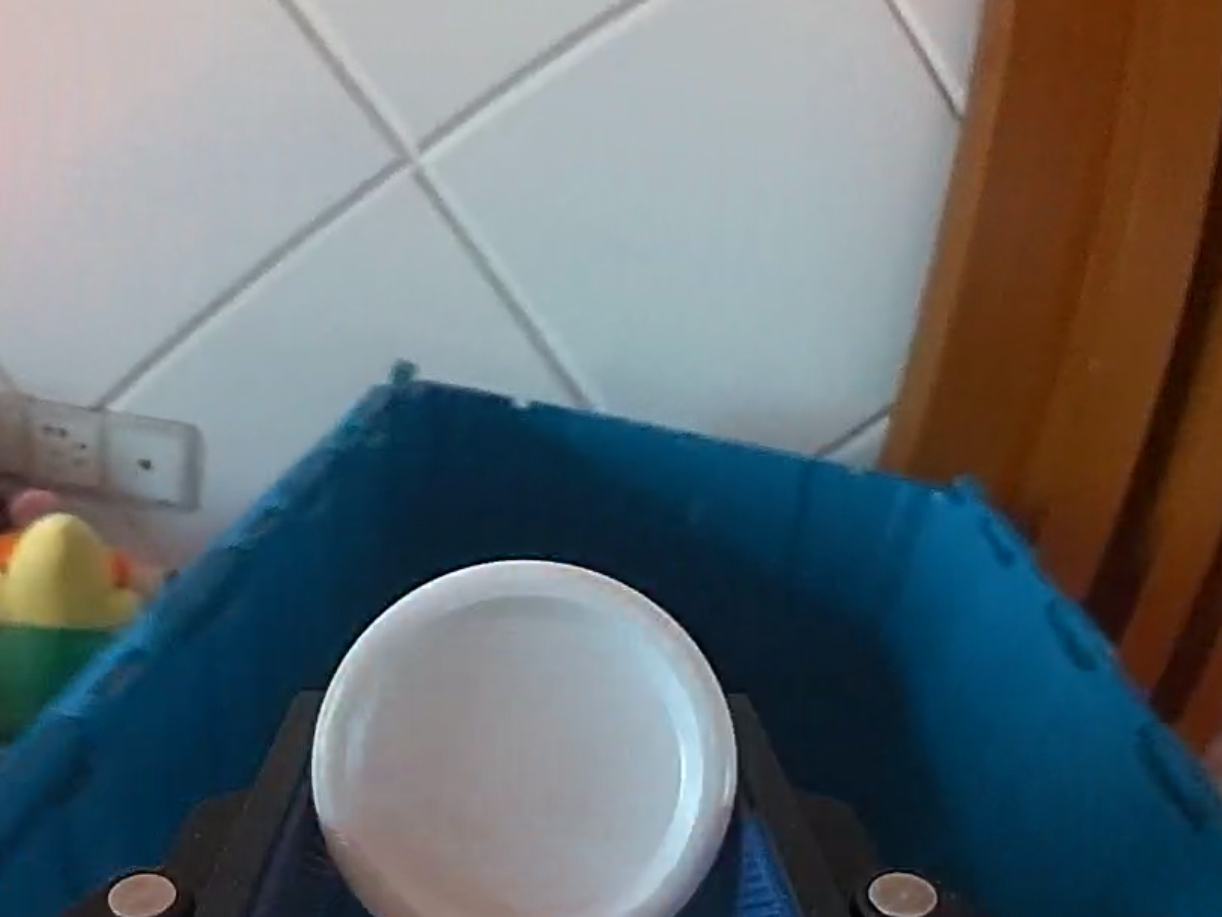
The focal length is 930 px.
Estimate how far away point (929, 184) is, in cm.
73.1
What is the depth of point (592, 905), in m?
0.096
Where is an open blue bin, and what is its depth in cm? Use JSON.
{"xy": [965, 651], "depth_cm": 49.8}
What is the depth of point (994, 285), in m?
0.649
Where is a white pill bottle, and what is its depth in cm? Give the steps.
Location: (524, 764)
Opposite edges: (312, 767), (738, 767)
Apparent size = 738 - 312 = 426 px
Physical size: about 4.8 cm
Distance from the camera = focal length * physical size / apparent size = 930 * 4.8 / 426 = 10.5 cm
